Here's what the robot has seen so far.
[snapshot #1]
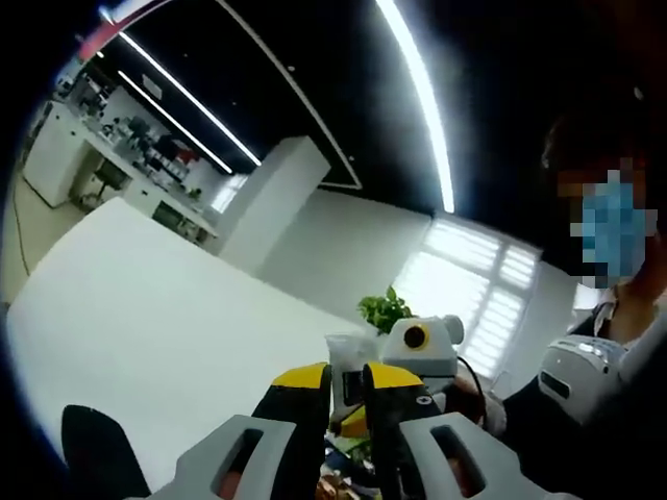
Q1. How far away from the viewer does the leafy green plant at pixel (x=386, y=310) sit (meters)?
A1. 1.21m

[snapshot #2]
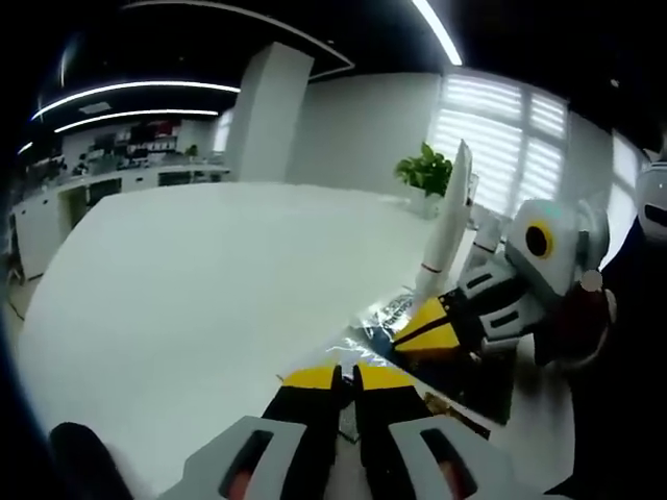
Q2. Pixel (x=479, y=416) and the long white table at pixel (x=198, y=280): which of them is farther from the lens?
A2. the long white table at pixel (x=198, y=280)

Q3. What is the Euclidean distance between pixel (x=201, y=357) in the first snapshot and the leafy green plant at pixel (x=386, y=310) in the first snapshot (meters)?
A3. 1.07m

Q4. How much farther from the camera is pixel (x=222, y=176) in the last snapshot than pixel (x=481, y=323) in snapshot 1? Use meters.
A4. 0.40m

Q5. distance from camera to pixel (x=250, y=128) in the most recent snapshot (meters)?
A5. 2.14m

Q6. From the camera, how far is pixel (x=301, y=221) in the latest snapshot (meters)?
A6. 0.46m

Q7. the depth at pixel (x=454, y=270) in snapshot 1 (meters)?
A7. 2.60m

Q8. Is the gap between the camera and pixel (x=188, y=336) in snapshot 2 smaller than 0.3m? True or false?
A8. true

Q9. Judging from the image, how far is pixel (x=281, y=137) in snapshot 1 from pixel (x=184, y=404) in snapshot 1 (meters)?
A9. 3.95m

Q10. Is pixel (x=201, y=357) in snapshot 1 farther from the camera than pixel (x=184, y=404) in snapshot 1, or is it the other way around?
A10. pixel (x=201, y=357) in snapshot 1

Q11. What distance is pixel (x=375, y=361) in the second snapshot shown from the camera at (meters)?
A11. 0.15m

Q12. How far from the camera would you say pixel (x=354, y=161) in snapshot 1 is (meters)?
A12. 3.01m

